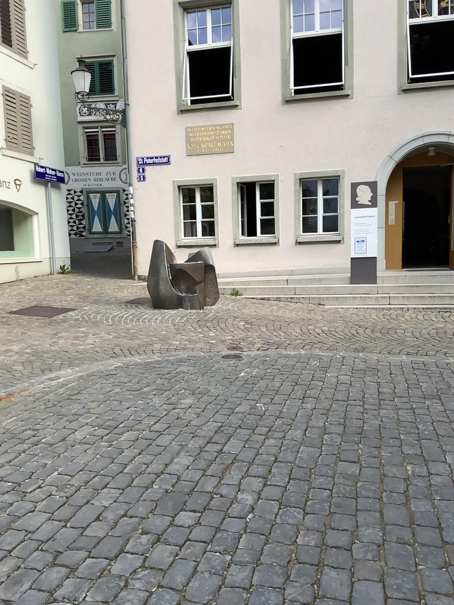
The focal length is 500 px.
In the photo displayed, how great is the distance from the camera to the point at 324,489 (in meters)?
2.68

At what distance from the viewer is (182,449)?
323 centimetres

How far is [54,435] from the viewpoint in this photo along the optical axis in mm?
3479

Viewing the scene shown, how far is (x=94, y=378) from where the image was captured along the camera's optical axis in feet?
16.0

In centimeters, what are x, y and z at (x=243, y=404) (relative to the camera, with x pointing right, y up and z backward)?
(13, -85, -413)

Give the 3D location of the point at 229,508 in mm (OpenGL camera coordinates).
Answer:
(7, -1037, -2512)

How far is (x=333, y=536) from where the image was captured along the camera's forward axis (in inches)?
89.3

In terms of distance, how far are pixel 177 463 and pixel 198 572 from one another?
1005mm

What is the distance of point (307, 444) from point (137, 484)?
44.7 inches

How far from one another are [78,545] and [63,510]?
33 cm

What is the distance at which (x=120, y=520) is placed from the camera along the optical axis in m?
2.43

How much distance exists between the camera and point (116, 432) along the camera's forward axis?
3.51 meters

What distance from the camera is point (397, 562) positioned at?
2.10 m

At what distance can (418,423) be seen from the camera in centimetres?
360

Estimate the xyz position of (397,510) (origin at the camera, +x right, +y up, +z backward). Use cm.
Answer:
(83, -103, -247)

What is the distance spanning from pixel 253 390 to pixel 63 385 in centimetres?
175
